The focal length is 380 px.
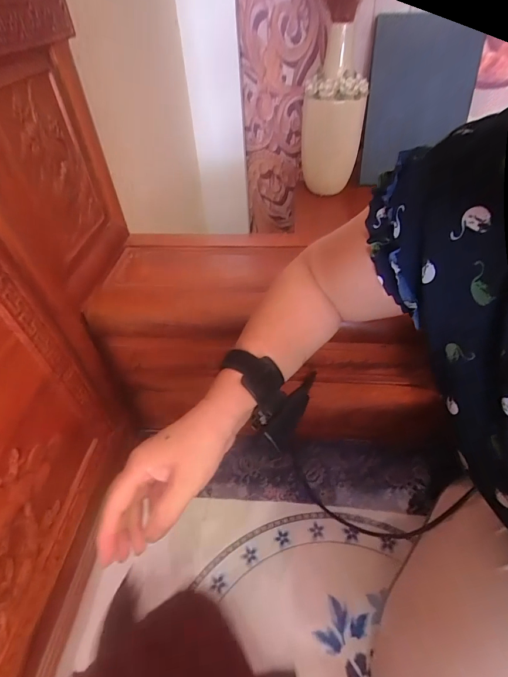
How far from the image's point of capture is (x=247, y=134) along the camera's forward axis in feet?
4.52

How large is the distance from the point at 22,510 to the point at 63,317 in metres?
0.18

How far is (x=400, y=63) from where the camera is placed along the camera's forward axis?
120.1cm

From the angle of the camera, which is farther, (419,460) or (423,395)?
(419,460)

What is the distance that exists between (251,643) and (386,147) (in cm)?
138.0

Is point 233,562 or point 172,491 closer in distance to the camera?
point 172,491

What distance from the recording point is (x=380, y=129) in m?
1.22

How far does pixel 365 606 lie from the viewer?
1.426 ft

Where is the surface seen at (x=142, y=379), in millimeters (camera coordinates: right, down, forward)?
(-159, 59, 538)

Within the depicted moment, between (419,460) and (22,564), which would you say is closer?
(22,564)

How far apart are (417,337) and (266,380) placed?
221mm

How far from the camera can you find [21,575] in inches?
12.89

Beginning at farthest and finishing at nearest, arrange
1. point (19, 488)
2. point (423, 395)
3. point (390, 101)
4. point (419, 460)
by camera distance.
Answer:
1. point (390, 101)
2. point (419, 460)
3. point (423, 395)
4. point (19, 488)

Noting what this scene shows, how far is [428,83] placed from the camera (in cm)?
129.7

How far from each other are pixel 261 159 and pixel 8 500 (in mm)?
1399

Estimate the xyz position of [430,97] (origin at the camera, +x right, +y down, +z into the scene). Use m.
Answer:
(0.618, -0.845, 1.320)

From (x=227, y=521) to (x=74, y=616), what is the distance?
0.646ft

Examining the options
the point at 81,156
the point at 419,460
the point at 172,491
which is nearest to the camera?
the point at 172,491

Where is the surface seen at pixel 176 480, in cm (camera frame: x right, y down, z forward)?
(-5.9, 10.7, 28.4)

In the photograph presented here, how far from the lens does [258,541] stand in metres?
0.49

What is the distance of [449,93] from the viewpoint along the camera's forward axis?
1364mm

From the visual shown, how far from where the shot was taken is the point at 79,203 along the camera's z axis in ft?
1.51

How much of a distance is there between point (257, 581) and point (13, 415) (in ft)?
1.11
